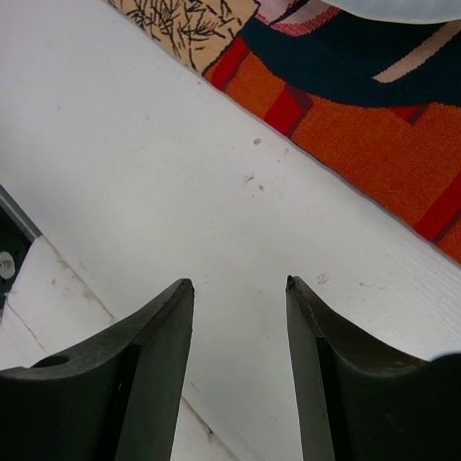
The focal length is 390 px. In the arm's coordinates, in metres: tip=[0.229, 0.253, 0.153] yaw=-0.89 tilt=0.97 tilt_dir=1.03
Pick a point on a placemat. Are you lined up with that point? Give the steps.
Placemat: pixel (442, 118)
Going straight down, the gripper lands at: (332, 264)
Error right in the image ≈ 0.068 m
Error up in the image ≈ 0.084 m
Image right, in the arm's axes = (cos(yaw), sin(yaw)) = (cos(-0.89), sin(-0.89)) = (0.629, -0.777)
Image up, in the arm's axes = (-sin(yaw), cos(yaw)) = (0.777, 0.629)
Move = error right * image right + error up * image up = 0.068 * (0.629, -0.777) + 0.084 * (0.777, 0.629) = (0.108, 0.000) m
Goal = tip + move = (0.229, 0.253) + (0.108, 0.000) = (0.337, 0.253) m
Distance to move = sqrt(0.108^2 + 0.000^2) = 0.108 m
Lined up (within 0.02 m)? 0.108 >= 0.02, so no
